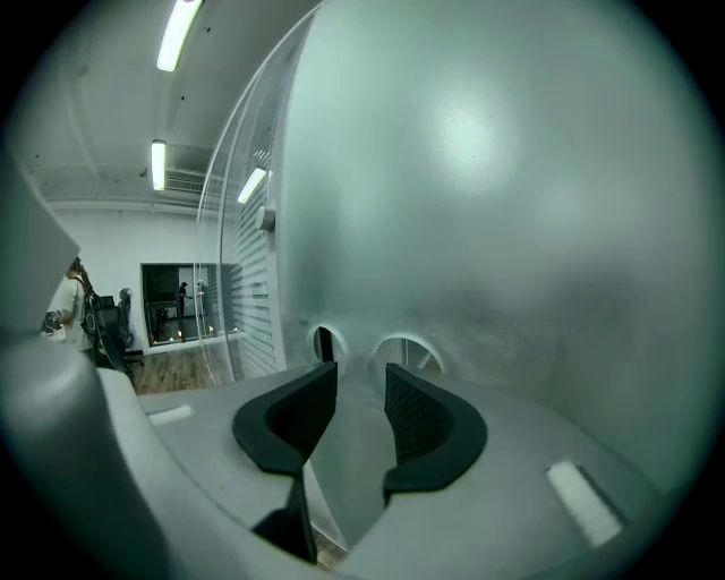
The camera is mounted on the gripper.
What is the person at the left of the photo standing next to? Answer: A black office-type chair
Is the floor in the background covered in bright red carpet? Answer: No, the floor in the background looks like wood planks.
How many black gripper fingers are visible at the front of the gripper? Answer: There are two black gripper fingers.
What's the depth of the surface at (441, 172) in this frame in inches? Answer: Approximately 4.1 inches.
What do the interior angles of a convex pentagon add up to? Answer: The interior angles of a convex pentagon add up to 540 degrees.
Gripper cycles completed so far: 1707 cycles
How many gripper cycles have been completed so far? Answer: 1707 cycles
